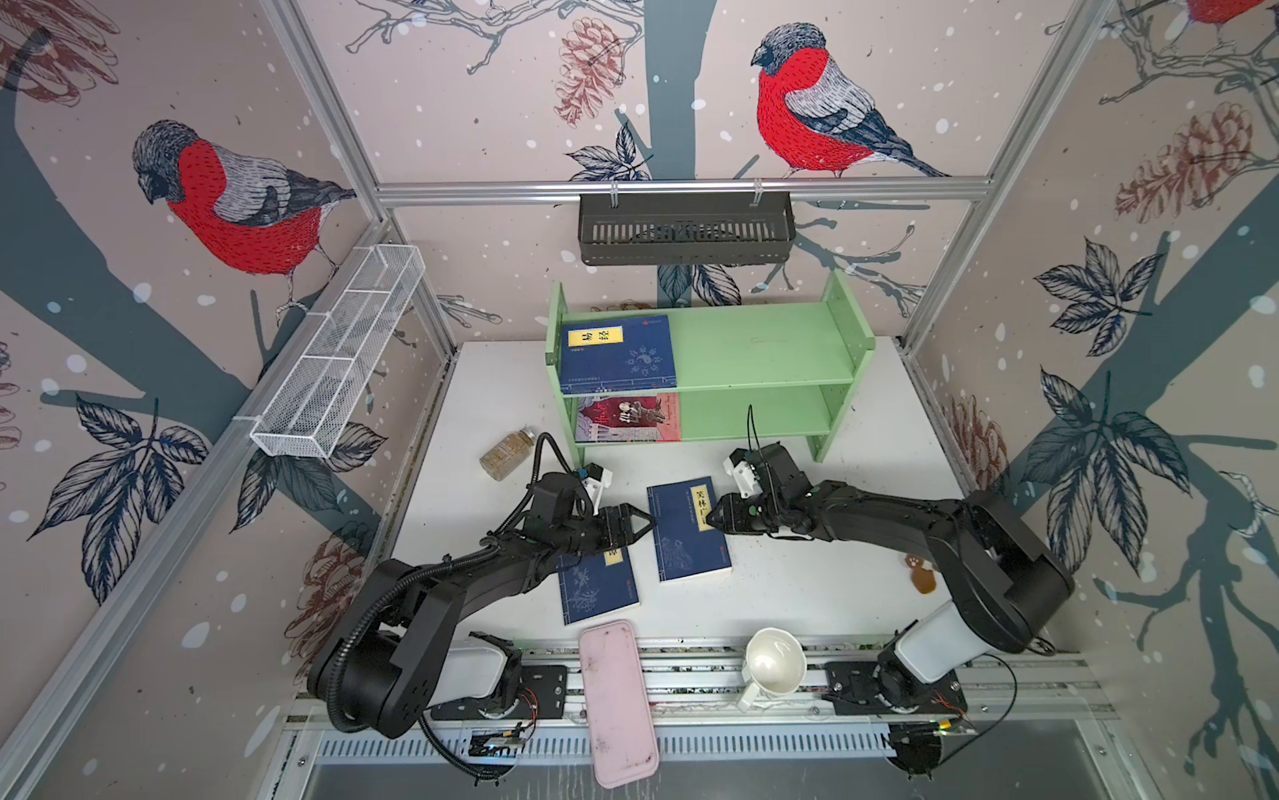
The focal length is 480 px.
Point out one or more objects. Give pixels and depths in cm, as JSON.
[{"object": "red pink Hamlet book", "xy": [612, 418], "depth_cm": 92.5}, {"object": "green wooden two-tier shelf", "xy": [737, 379], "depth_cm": 79.0}, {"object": "white ceramic mug", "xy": [775, 662], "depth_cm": 75.8}, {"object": "glass spice jar", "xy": [498, 461], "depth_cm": 95.9}, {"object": "pink pencil case", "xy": [616, 683], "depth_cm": 73.1}]
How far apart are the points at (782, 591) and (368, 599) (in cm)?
64.9
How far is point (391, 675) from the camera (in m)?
0.420
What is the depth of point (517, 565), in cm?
60.7
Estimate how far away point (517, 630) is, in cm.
80.7
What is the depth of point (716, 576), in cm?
84.9
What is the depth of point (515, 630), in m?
0.807
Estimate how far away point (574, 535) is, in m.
0.751
